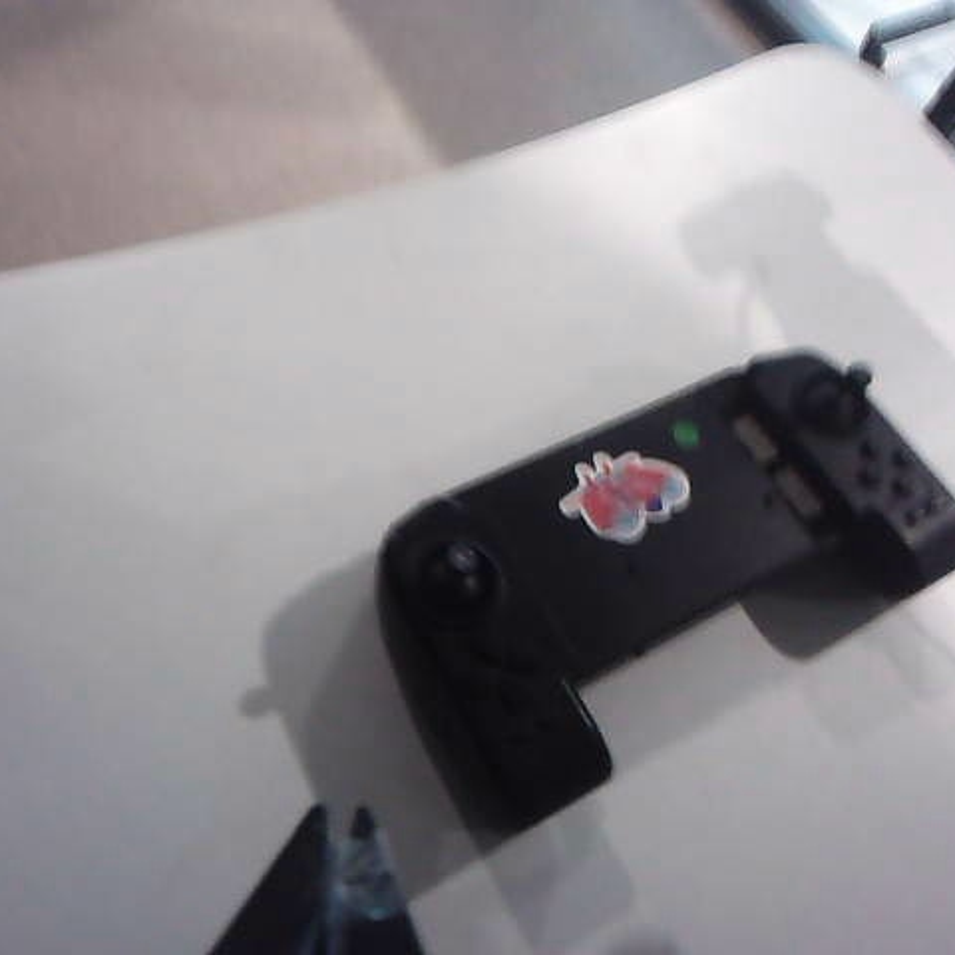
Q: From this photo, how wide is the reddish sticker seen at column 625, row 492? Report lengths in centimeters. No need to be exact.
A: 4
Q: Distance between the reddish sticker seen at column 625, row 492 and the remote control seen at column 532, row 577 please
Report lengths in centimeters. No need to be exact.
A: 5
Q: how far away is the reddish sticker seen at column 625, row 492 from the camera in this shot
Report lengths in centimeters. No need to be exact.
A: 34
